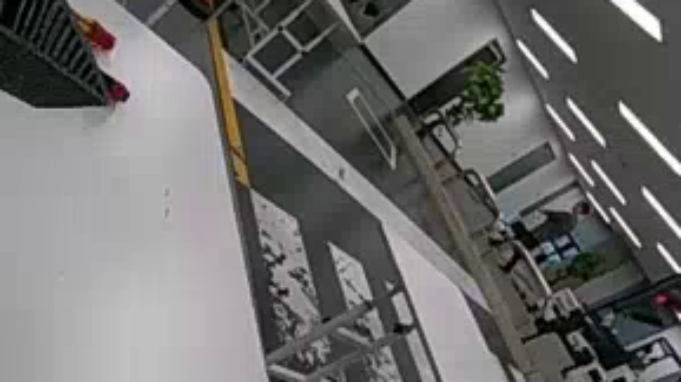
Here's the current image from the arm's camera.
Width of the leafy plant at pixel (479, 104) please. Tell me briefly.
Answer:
Around 62 cm, I'd say.
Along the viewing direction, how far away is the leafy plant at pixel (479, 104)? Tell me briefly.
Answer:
Roughly 766 cm.
